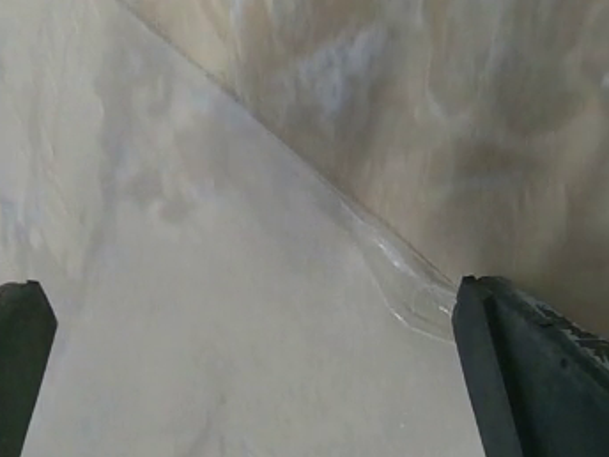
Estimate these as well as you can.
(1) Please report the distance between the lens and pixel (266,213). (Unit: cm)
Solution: 18.0
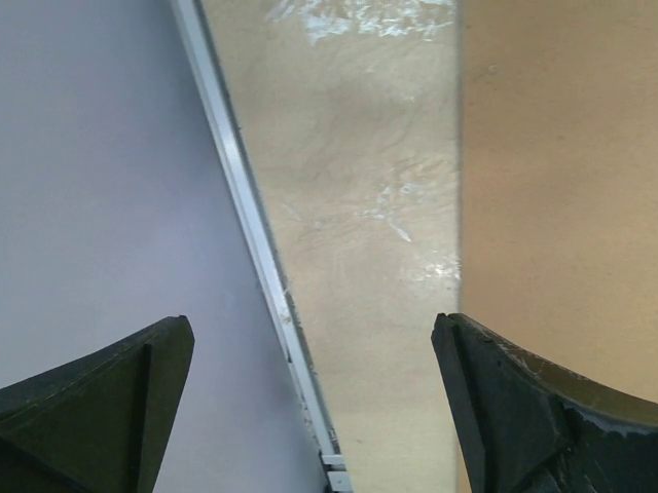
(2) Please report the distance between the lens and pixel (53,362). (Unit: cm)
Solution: 17.0
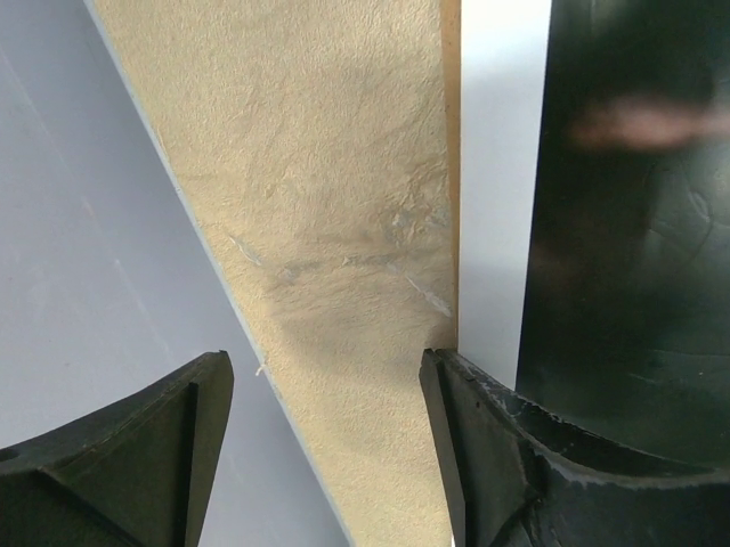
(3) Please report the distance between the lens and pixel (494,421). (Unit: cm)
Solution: 9.2
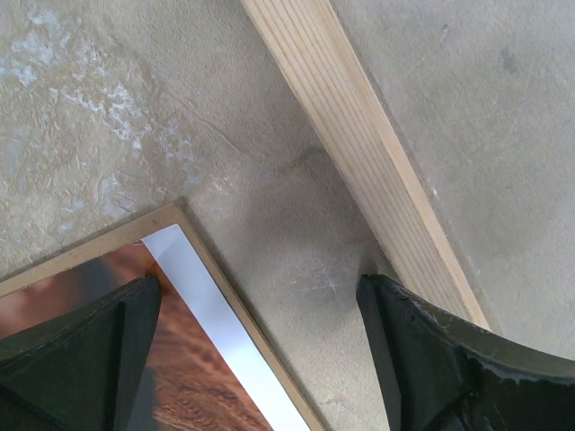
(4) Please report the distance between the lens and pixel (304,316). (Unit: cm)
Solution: 16.0
